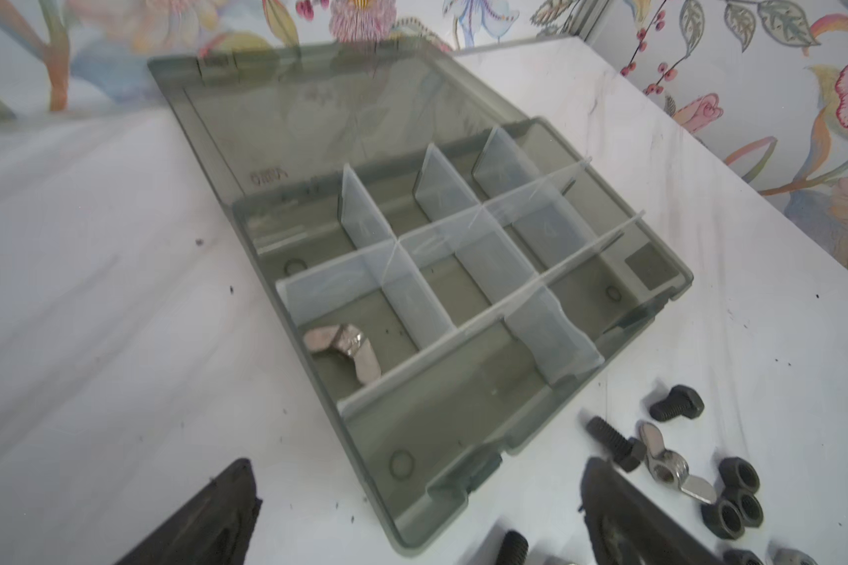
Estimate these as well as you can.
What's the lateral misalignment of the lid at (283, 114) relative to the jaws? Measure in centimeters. 12.1 left
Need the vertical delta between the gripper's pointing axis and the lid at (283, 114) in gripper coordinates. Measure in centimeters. 8.3 up
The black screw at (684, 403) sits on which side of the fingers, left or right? right
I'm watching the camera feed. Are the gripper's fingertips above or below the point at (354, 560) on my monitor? above
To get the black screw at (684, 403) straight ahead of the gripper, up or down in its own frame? down
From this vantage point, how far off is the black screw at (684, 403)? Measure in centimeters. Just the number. 25.4
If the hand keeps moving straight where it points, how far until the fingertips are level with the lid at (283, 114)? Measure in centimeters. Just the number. 28.3
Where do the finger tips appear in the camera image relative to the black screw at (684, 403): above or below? below
